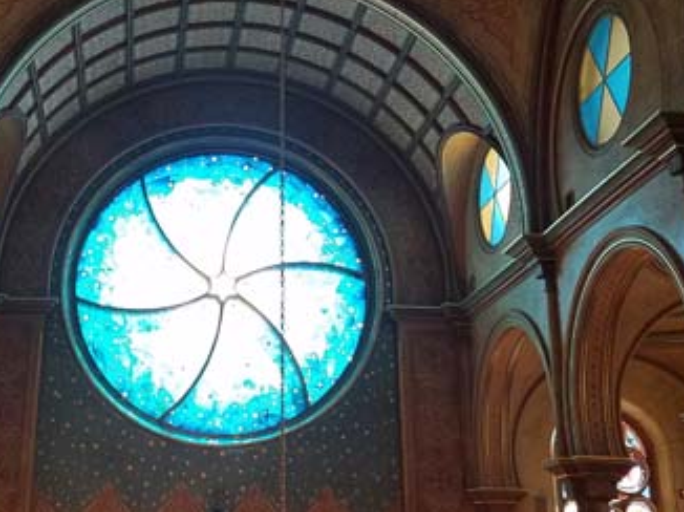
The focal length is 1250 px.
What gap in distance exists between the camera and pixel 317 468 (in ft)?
74.4

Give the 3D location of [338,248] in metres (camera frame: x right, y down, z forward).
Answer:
(-0.07, -0.15, 24.32)

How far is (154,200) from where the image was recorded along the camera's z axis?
78.9 ft

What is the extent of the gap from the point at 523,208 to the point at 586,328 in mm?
2323

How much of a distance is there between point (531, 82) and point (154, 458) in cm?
942

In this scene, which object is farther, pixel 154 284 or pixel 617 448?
pixel 154 284

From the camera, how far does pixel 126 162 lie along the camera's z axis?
78.4 feet

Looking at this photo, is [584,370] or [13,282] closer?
[584,370]

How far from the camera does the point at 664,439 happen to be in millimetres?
25286

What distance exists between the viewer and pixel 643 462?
25.6m

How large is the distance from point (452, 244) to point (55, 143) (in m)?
7.81

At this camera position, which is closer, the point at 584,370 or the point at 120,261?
the point at 584,370

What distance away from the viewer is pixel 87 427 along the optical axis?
73.2ft

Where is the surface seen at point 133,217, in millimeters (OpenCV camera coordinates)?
(-4025, -748, 23913)

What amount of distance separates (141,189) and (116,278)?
5.93 feet

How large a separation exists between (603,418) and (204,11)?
9.89m

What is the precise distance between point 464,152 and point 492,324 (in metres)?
3.49

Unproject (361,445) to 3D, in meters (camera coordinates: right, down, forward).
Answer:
(0.34, 3.41, 22.96)

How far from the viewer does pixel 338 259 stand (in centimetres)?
2426

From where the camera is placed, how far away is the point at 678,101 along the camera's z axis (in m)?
14.8

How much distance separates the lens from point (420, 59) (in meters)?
21.6
